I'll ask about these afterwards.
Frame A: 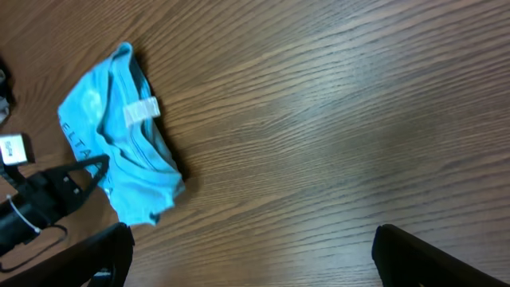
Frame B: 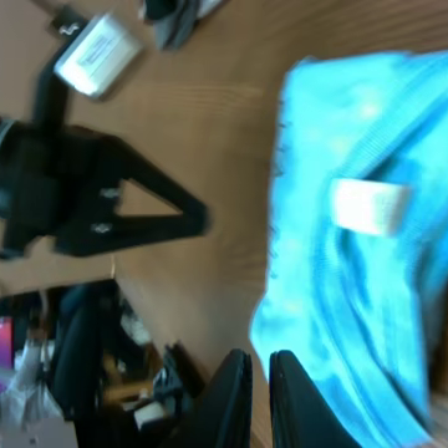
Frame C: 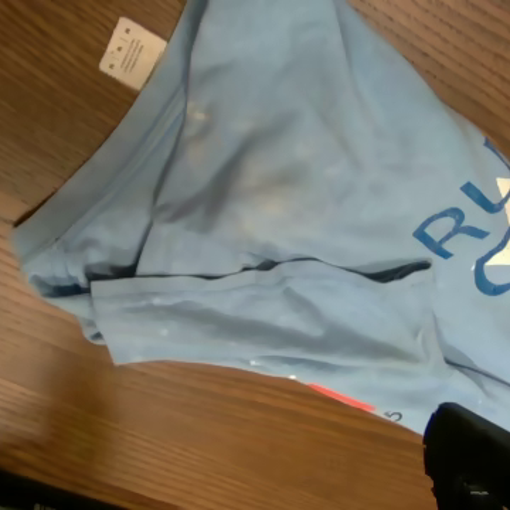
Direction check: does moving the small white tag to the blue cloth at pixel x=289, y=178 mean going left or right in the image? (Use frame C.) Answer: right
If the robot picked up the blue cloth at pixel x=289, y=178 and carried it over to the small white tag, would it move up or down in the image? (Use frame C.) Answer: up
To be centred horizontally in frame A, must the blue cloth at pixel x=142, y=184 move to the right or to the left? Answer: right
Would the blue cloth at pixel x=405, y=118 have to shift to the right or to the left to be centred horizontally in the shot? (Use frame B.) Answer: left
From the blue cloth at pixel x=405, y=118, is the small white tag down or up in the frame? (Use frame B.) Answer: down
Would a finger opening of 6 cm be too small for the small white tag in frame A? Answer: No
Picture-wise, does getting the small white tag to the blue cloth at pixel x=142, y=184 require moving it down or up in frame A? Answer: down
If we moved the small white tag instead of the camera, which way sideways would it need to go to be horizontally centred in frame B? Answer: left
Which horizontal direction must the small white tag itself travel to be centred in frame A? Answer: right
